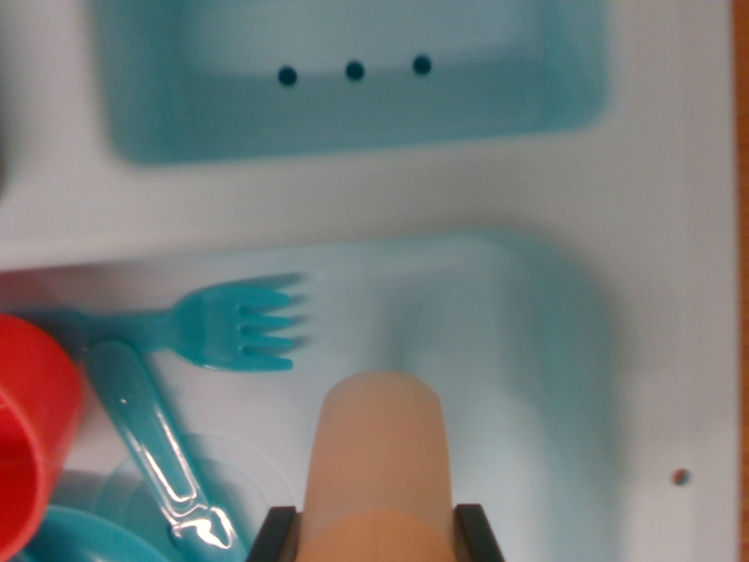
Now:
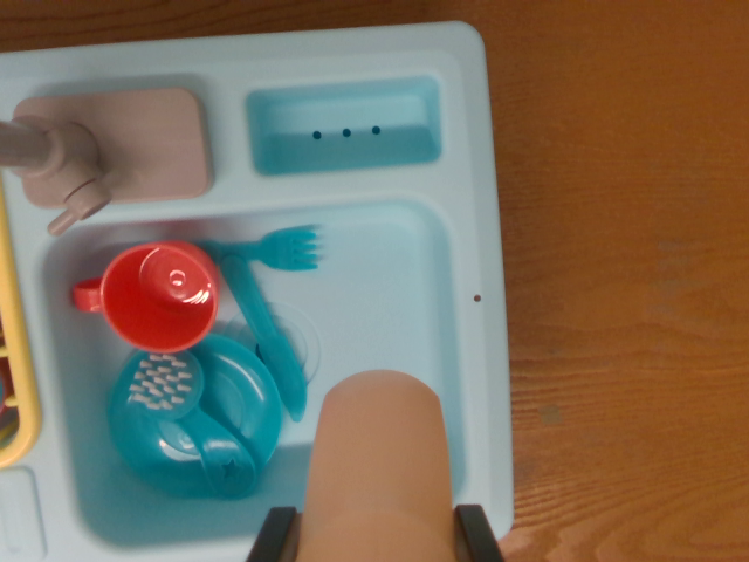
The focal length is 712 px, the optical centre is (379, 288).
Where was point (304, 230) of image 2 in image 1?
[264, 286]
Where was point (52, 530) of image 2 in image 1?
out of view
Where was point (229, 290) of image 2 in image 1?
[105, 413]
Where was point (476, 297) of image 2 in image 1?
[680, 476]
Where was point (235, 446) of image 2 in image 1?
out of view
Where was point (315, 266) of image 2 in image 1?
[287, 362]
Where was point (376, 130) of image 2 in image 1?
[422, 64]
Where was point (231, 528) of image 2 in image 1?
out of view
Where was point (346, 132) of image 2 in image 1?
[355, 70]
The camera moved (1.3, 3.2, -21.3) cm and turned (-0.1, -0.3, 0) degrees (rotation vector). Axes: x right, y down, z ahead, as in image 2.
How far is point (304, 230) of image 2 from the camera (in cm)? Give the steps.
Match in image 1: (264, 286)
Lens distortion: small
With the camera's turn undone = (264, 286) rotated by (0.1, 0.3, 0) degrees = (268, 285)
Parallax in y = 285 - 230 = 55 px
Pixels from centre = 285 - 288 = -3 px
Depth = (focal length * move down - pixels from centre * move ahead) / parallax = (712 * 3.2 - (-3) * (-21.3)) / 55 = (2278.4 - 63.9) / 55 = 2214.5 / 55 = 40.3 cm
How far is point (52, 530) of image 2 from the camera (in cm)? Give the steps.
Match in image 1: out of view, so can't triangulate
Estimated depth ≈ 36.5 cm
